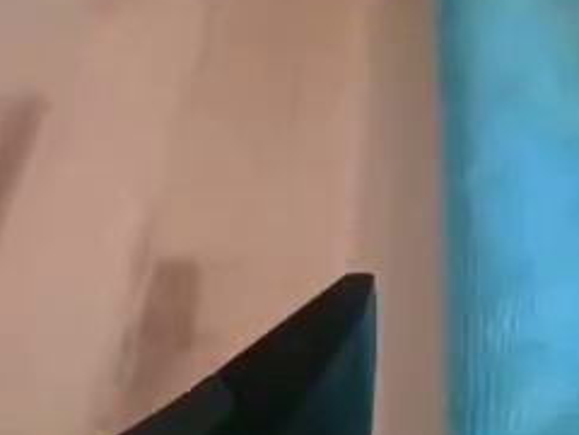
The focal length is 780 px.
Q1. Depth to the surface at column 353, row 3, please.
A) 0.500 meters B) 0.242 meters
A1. B) 0.242 meters

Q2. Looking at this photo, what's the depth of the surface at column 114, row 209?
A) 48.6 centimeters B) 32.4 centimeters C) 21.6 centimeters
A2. C) 21.6 centimeters

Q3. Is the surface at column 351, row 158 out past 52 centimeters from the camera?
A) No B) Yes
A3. A) No

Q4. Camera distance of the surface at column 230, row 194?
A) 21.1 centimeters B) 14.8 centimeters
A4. A) 21.1 centimeters

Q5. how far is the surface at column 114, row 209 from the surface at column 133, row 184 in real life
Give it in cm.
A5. 0.8 centimeters

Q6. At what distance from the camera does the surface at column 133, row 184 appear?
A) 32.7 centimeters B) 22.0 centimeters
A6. B) 22.0 centimeters

